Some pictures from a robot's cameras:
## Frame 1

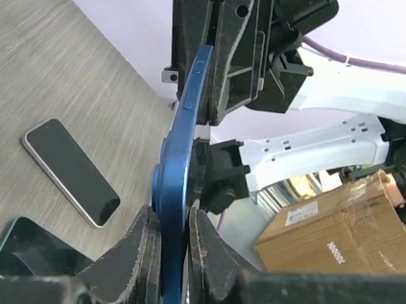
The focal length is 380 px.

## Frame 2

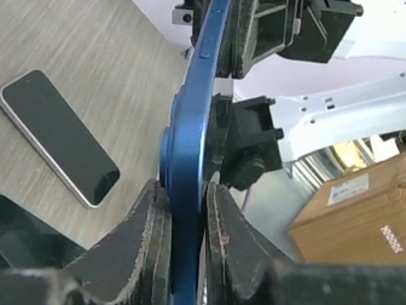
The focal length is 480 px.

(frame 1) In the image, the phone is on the left.
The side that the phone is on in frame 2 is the left.
